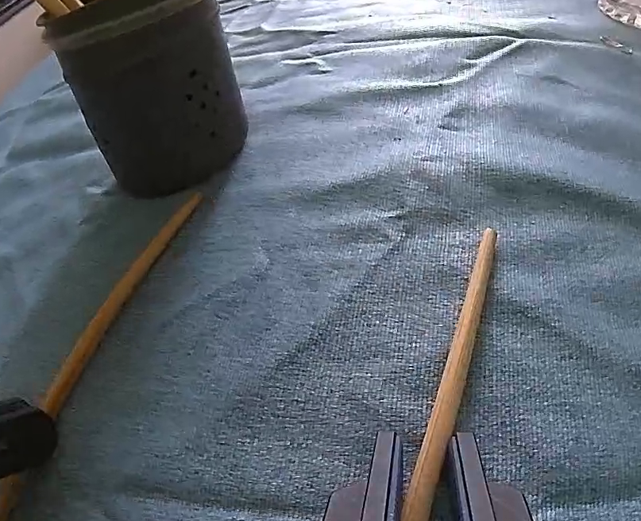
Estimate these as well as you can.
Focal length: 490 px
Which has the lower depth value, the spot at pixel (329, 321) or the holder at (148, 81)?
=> spot at pixel (329, 321)
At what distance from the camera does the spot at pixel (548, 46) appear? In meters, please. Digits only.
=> 0.270
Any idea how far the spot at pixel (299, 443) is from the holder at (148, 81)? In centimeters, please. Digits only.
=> 15.2
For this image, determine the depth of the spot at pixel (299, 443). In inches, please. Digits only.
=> 5.2
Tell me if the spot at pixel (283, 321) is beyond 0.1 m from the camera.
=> yes
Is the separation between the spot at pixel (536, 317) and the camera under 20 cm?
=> yes
